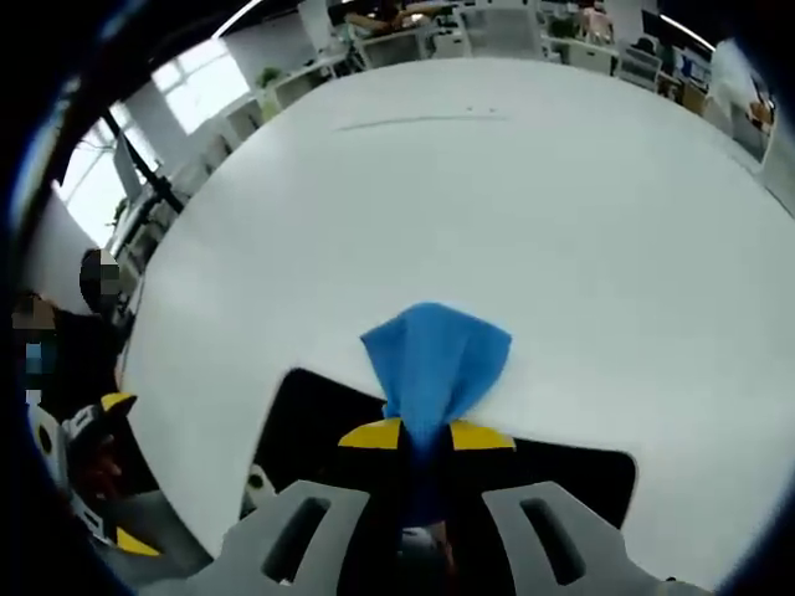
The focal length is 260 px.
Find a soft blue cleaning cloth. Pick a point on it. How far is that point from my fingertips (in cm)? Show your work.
Where the fingertips would meet: pixel (434, 410), depth ≈ 12.8 cm
Soft blue cleaning cloth: pixel (437, 356), depth ≈ 10.8 cm
Ahead = object depth − fingertip depth = 10.8 − 12.8 = -2.0 cm
Right of the fingertips ≈ -0.1 cm
Down from the fingertips ≈ -3.3 cm
Distance = √(ahead² + right² + down²) = √((-2.0)² + (-0.1)² + (-3.3)²) = 3.9 cm
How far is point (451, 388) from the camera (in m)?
0.104
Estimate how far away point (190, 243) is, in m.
0.329
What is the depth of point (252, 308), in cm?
20.8
